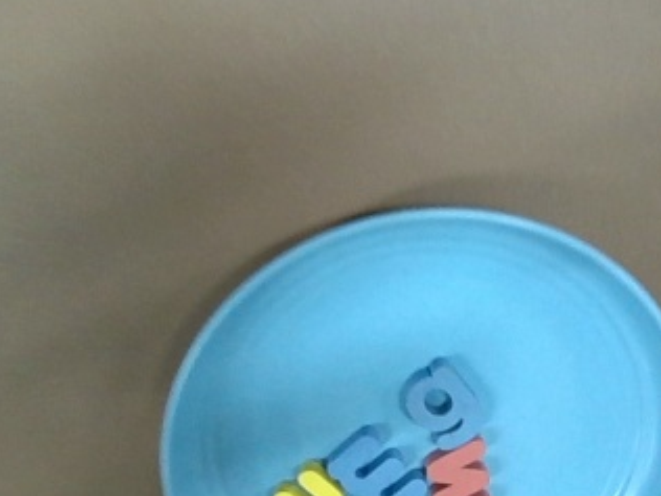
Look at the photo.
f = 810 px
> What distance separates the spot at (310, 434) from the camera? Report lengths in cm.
30.8
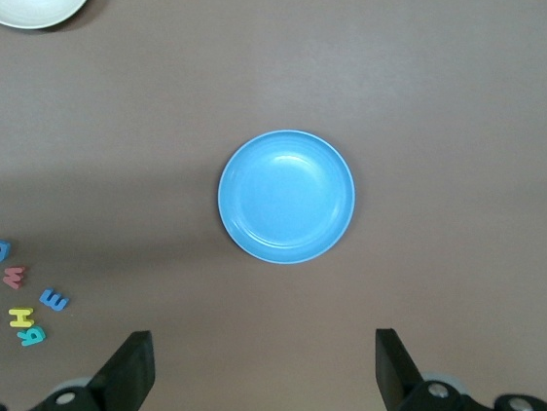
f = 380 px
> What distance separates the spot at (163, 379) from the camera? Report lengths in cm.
63.7
